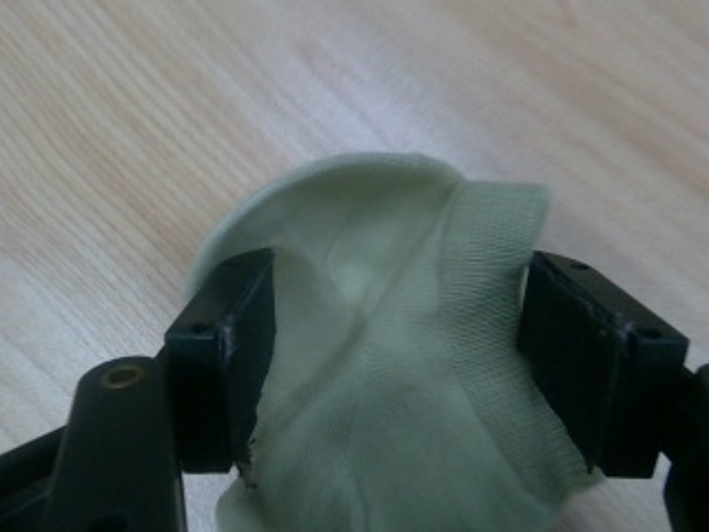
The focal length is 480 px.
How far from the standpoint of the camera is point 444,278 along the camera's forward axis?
0.311 feet

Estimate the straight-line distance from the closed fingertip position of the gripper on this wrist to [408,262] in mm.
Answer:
17

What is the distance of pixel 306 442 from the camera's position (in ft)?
0.302

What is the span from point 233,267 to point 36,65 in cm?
9.2

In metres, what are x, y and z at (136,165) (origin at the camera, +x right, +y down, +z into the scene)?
(-0.056, -0.026, 0.123)

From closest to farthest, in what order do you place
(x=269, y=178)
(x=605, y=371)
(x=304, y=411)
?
(x=605, y=371) < (x=304, y=411) < (x=269, y=178)

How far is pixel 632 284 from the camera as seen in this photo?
118mm

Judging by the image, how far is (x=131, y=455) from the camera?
2.02 inches

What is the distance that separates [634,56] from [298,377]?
0.124 m

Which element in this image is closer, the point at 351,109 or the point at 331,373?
the point at 331,373

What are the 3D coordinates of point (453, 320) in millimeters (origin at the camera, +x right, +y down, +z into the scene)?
(19, 11, 95)

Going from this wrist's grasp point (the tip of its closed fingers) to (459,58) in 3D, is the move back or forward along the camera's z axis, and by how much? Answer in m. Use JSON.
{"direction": "forward", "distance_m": 0.018}

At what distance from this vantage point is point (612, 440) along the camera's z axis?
70mm

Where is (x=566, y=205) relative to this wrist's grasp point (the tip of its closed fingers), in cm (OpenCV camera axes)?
(4.5, -2.2, 0.9)

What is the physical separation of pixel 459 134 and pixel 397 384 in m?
0.068

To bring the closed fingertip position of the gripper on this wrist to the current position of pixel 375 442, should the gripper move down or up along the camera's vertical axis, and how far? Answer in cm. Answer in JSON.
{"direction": "down", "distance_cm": 2.8}

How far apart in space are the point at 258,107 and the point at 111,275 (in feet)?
0.185

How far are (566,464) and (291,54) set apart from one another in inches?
4.61

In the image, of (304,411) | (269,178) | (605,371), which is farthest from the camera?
(269,178)

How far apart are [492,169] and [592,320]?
6.0 cm

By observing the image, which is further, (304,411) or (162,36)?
(162,36)

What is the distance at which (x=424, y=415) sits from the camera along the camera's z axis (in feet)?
0.307

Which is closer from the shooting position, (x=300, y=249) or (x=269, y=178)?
(x=300, y=249)

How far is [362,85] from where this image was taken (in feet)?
0.421

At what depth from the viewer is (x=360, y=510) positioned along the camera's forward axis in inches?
3.56

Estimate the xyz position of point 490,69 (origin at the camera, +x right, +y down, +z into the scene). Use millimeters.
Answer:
(37, -53, 130)

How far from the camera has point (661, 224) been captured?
0.397 feet
